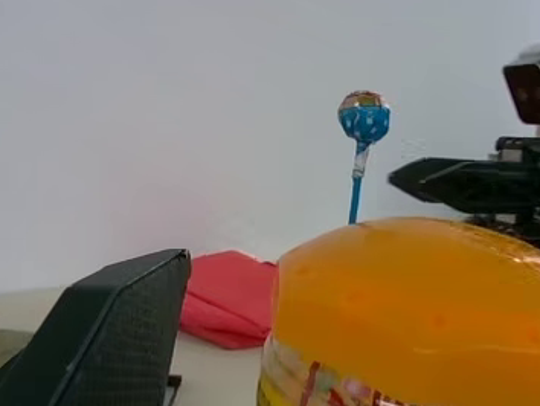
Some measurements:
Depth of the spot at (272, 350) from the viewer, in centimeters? The spot at (272, 350) sits about 17.2 centimetres away.
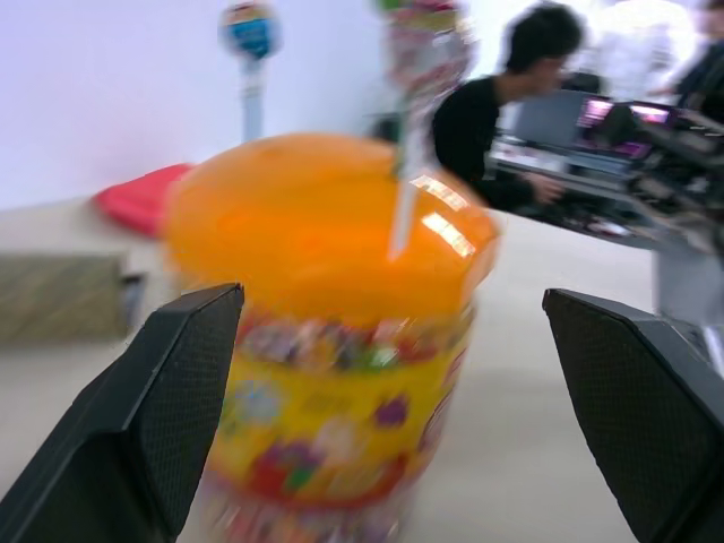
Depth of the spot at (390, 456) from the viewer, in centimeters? The spot at (390, 456) sits about 15.8 centimetres away.
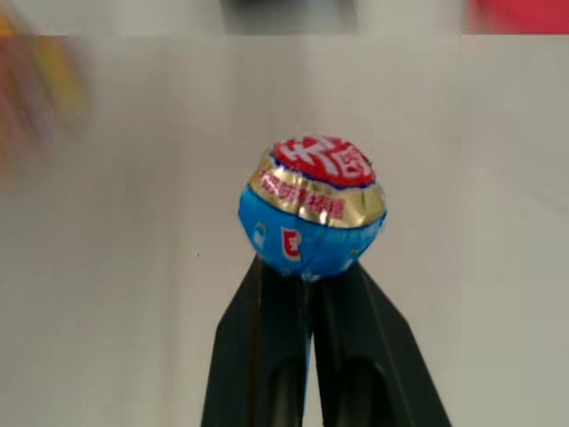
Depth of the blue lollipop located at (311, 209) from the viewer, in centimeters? The blue lollipop located at (311, 209) sits about 6.6 centimetres away.
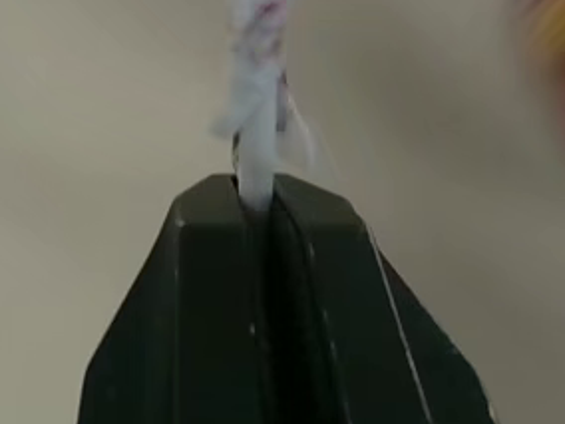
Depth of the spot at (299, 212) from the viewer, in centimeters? The spot at (299, 212) sits about 8.0 centimetres away.
